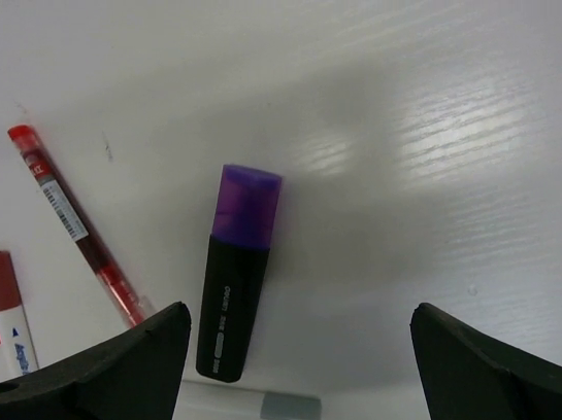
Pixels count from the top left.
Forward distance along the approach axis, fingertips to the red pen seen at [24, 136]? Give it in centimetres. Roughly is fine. Approximately 8 centimetres
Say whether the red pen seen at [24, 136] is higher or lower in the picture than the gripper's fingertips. Higher
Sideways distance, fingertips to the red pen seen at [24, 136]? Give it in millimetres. 128 millimetres to the left
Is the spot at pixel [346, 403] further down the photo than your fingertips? Yes
